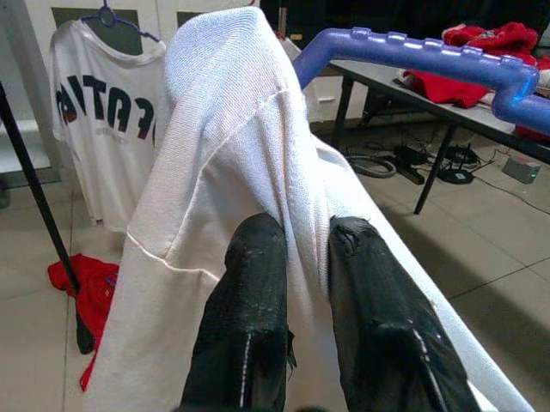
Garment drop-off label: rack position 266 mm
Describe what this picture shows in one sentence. Two black gripper fingers are at a piece of white fabric beside a blue-purple hanger, with a lettered white T-shirt, red cloth, a table and cables on a tiled floor in the background.
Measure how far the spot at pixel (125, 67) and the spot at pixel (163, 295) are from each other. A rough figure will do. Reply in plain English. I get 754 mm.
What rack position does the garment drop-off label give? The label gives a rack position of 266 mm.
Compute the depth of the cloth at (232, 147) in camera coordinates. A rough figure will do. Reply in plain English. Around 100 mm.
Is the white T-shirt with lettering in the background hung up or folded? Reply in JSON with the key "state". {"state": "hung up"}
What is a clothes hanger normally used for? A clothes hanger is normally used to hang up garments so they keep their shape and don't crease.
